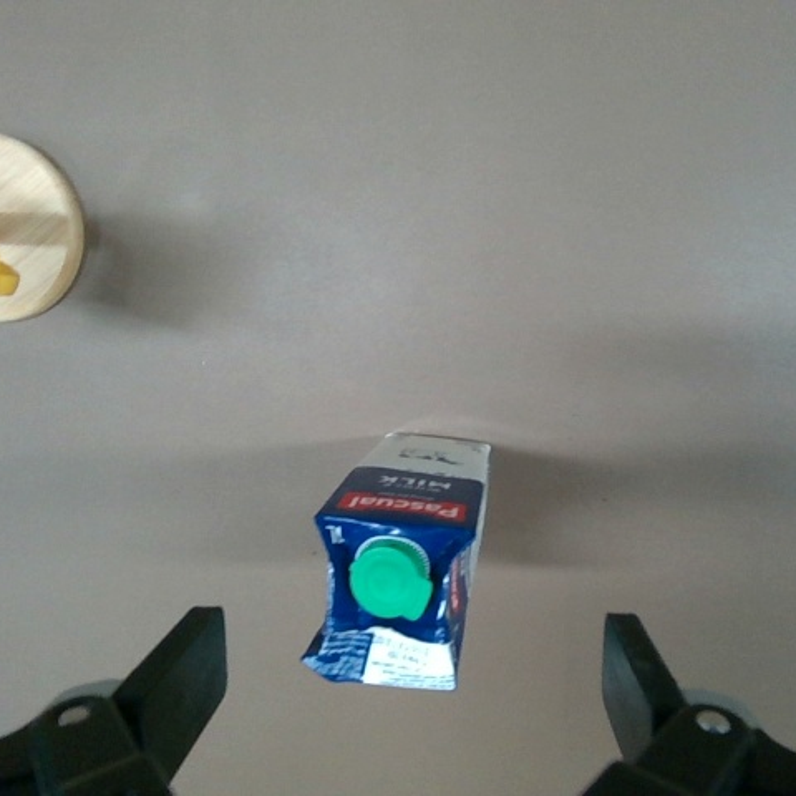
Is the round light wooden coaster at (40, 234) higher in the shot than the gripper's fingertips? Yes
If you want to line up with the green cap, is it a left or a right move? Left
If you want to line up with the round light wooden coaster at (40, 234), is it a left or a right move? Left
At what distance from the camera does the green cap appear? 0.266 metres
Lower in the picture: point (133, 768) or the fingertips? Point (133, 768)
